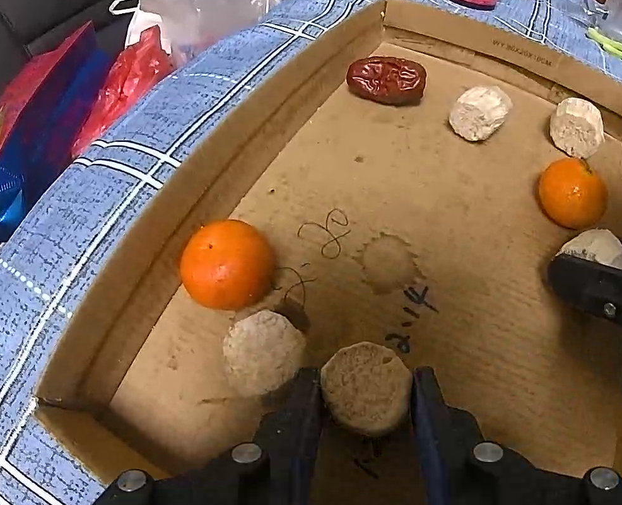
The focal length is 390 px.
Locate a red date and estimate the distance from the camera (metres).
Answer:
[386,79], 0.192 metres

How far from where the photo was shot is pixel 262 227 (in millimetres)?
164

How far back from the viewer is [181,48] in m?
0.594

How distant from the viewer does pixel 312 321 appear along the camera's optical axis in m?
0.139

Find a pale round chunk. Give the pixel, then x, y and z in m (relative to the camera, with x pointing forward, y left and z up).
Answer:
(367, 394), at (0.104, -0.015, -0.040)

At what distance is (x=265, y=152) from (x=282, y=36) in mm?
123

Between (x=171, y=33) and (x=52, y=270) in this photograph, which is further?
(x=171, y=33)

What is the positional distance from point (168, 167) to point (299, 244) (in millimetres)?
78

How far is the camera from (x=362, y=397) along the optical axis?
103 millimetres

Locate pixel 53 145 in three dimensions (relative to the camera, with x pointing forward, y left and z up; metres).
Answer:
(0.472, 0.391, 0.163)

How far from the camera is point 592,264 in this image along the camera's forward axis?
112 mm

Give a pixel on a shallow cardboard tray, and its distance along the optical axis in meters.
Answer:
[503,45], 0.208 meters

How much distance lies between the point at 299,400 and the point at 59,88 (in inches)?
23.54

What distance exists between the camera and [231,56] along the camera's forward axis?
0.235m

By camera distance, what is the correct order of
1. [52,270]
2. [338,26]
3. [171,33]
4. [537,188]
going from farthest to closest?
1. [171,33]
2. [338,26]
3. [537,188]
4. [52,270]

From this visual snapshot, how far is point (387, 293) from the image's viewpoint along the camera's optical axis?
14.4 centimetres

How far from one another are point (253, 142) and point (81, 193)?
0.295 ft

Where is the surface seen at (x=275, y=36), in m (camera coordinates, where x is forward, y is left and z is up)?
(0.244, 0.029, 0.153)

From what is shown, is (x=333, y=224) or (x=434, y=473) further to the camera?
(x=333, y=224)

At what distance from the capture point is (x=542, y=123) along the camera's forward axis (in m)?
0.203
